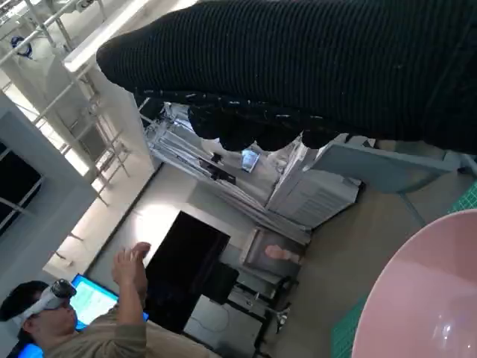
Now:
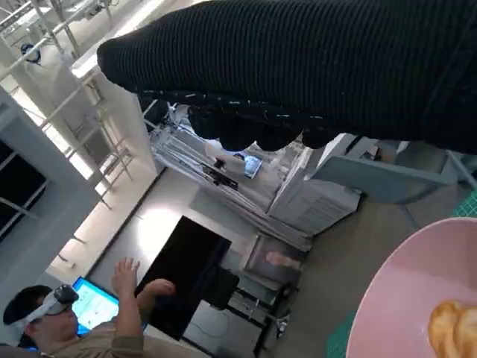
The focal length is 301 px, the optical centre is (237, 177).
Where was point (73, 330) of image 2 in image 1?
[72, 324]
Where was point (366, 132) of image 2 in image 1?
on the gripper
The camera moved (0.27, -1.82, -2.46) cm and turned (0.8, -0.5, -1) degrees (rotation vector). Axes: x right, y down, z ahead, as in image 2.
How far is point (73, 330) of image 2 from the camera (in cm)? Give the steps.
Match in image 1: (72, 324)
Lens distortion: small
With the camera's turn undone = (72, 324) rotated by (-0.8, 0.5, 1) degrees = (72, 326)
Parallax in y = 326 − 330 = -4 px, too small to triangulate
Depth by eye ≈ 101.9 cm
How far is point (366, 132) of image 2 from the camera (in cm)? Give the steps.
Match in image 1: it moves with the camera, so can't triangulate
Depth by eye ≈ 7.1 cm
